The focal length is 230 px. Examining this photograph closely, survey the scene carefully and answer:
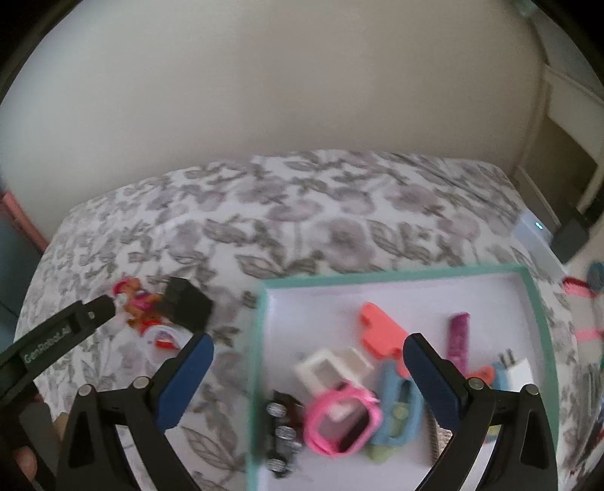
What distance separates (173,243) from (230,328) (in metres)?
0.163

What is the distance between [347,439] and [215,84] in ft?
1.716

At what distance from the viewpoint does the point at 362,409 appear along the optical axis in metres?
0.152

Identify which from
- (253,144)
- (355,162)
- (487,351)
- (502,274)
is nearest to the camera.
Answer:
(487,351)

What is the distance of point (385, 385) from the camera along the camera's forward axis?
0.499 feet

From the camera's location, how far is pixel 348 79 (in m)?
0.292

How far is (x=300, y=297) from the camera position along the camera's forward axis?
0.727ft

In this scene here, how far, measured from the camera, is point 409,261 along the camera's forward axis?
231 mm

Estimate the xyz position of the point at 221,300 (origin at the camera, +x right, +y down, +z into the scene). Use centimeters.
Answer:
(-8.9, 3.6, 23.1)

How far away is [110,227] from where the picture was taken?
1.142 ft

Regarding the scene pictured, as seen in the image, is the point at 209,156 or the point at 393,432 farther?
the point at 209,156

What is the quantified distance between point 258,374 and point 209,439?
3.46 inches

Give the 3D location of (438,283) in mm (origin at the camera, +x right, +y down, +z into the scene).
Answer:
(129, 17, 201)

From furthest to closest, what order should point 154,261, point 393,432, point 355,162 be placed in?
1. point 355,162
2. point 154,261
3. point 393,432

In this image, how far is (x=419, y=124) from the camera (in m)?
0.334

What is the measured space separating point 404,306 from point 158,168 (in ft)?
1.850

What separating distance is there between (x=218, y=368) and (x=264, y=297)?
0.082m

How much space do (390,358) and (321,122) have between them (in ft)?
1.263

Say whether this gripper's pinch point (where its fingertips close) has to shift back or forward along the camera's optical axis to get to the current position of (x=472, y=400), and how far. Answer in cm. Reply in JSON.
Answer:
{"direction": "back", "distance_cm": 7.6}

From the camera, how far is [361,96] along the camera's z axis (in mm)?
313

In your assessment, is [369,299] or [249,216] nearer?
[369,299]

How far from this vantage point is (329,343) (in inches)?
7.63

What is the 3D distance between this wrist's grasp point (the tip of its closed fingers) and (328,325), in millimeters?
78

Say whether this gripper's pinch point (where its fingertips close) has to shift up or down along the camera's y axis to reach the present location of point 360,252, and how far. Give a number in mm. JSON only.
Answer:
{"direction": "up", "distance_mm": 51}

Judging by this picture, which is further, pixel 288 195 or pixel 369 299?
pixel 288 195

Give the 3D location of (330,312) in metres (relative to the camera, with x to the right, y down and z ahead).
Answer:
(0.022, 0.042, 0.209)

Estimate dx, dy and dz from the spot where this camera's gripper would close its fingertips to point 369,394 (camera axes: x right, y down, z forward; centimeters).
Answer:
(4.0, 4.8, 0.3)
